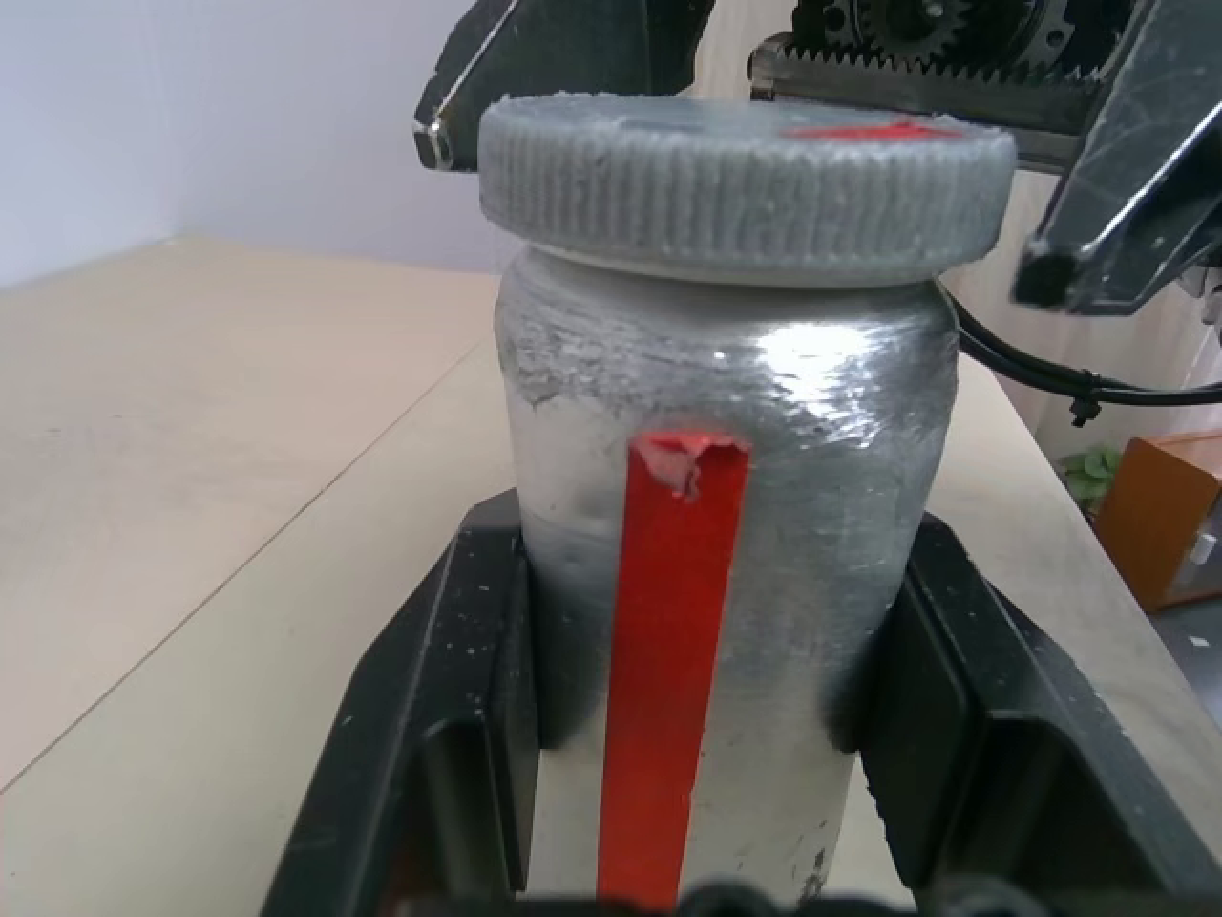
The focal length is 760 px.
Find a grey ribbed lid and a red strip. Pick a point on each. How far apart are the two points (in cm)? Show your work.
Grey ribbed lid: pixel (736, 191), depth ≈ 5.2 cm
Red strip: pixel (684, 476), depth ≈ 5.8 cm
Offset across the image ≈ 2.0 cm
Depth offset = 5.8 − 5.2 = 0.6 cm
Total distance = √(offset across the image² + depth offset²) = √(2.0² + 0.6²) = 2.1 cm
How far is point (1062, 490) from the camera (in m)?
0.366
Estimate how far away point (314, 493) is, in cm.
33.6
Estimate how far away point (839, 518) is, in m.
0.061
